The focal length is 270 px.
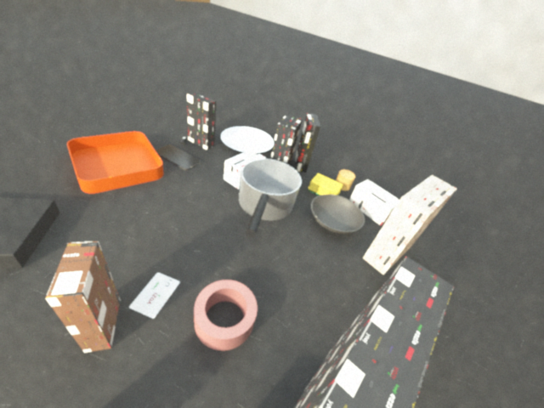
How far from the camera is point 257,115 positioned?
4.185ft

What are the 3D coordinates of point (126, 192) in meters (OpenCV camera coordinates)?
(-0.399, -0.031, 0.732)

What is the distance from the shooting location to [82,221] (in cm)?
63.4

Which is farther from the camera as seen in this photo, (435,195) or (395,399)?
(435,195)

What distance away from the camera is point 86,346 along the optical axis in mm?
425

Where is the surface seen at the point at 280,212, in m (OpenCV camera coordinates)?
(0.025, 0.025, 0.740)

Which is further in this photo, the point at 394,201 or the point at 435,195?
the point at 394,201

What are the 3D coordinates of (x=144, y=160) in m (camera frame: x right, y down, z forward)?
(-0.407, -0.139, 0.850)

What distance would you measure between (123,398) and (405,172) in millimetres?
1127

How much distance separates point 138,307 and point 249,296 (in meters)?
0.210

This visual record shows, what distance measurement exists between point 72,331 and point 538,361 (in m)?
0.887

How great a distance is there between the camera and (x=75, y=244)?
0.389 m

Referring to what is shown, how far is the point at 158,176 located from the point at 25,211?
0.307 m

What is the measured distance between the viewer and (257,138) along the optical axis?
108.5cm

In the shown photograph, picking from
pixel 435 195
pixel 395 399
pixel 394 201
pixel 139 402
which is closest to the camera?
pixel 395 399

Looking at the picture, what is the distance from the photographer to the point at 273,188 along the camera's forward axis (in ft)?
2.809

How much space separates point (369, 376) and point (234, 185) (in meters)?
0.679

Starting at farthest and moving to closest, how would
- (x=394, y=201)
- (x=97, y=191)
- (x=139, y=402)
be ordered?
(x=394, y=201), (x=97, y=191), (x=139, y=402)

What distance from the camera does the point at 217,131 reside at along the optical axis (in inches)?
42.72

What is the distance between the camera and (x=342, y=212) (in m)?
0.819

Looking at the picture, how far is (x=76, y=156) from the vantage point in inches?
31.67

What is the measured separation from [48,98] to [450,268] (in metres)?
1.519

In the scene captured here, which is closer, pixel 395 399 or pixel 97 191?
pixel 395 399
